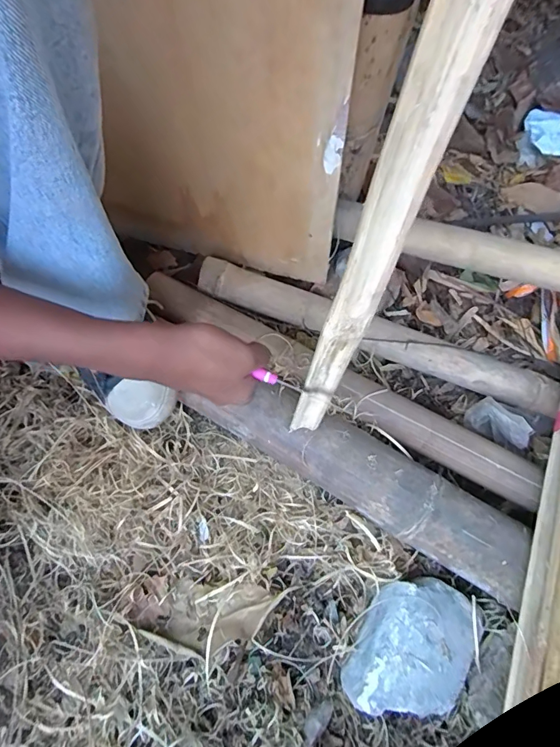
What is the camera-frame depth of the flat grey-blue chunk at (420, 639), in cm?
44.6
